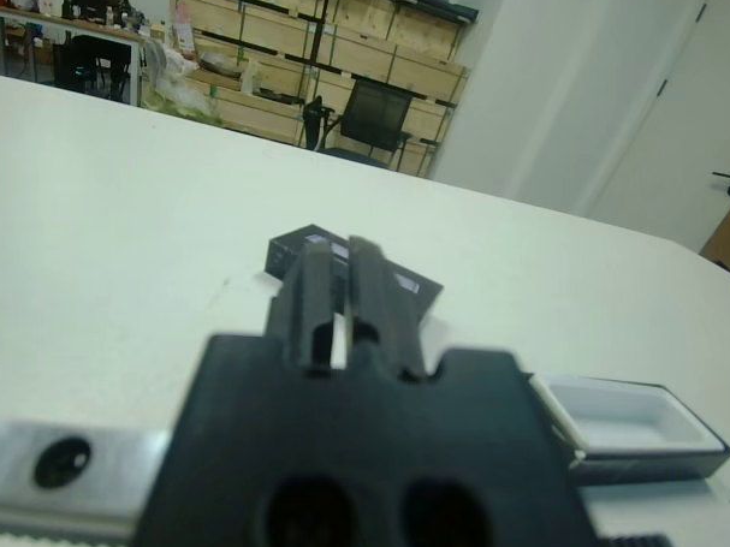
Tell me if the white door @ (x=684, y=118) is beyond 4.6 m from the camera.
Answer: no
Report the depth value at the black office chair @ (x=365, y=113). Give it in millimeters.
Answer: 2206 mm
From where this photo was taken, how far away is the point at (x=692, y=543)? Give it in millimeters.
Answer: 152 mm
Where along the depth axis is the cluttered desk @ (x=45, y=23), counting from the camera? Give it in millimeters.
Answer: 2158 mm
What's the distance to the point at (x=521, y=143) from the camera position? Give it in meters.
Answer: 2.485 m
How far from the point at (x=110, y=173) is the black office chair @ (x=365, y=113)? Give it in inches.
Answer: 83.2 in
